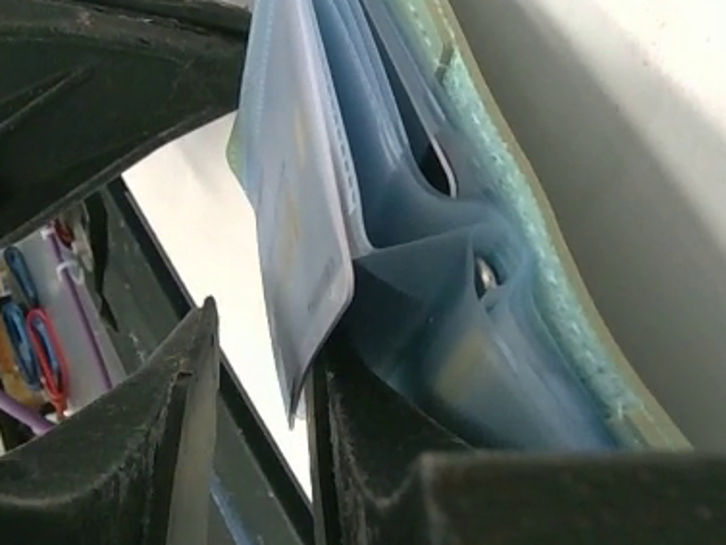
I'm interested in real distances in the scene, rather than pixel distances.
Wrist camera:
[request] What's the length of the vector from the spot at pixel 156,284 to the spot at pixel 719,376?
[reply] ~27.1 cm
[request] Tell me which of the spot at pixel 12,493 and the spot at pixel 644,328 is more distant from the lens.
[reply] the spot at pixel 644,328
[request] Which one is farther, camera-wise: the spot at pixel 497,64 or the spot at pixel 114,10?
[reply] the spot at pixel 114,10
[request] The spot at pixel 719,376 — depth?
[reply] ~9.3 cm
